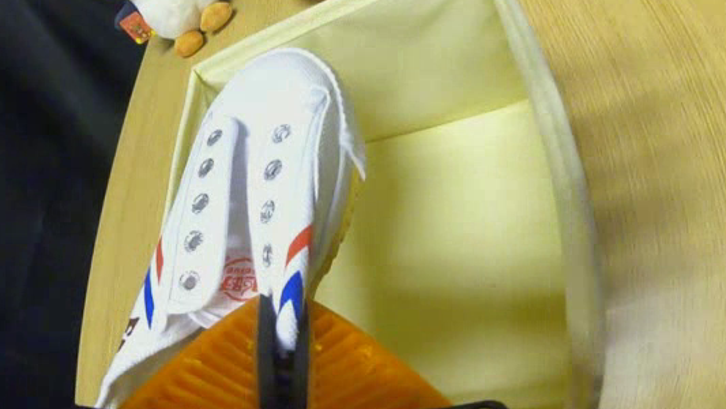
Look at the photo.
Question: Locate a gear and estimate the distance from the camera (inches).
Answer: I don't see any gear in this image.

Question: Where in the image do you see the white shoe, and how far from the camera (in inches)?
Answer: (255, 198), 6.0 inches

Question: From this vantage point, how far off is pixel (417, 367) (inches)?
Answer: The camera is 11.1 inches from pixel (417, 367).

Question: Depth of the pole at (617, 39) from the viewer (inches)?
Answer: I can't tell, because I don't see any pole.

